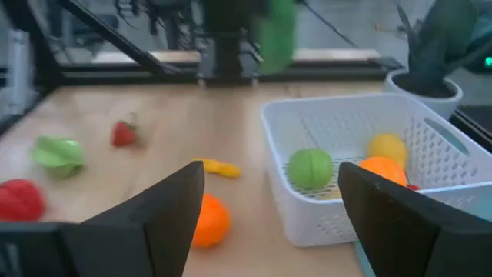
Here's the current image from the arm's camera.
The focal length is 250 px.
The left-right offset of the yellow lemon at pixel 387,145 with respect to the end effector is 17 cm right.
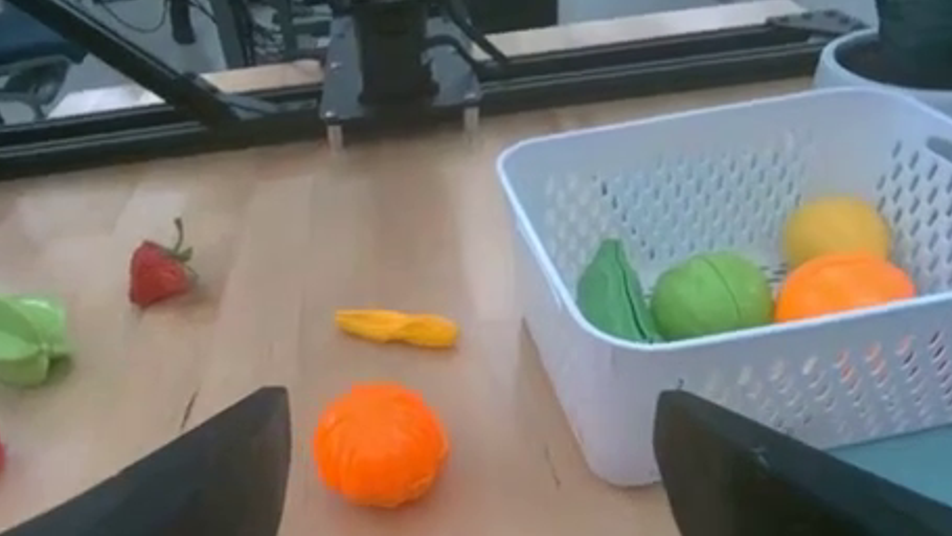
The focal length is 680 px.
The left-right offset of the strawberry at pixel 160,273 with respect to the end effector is 16 cm left.
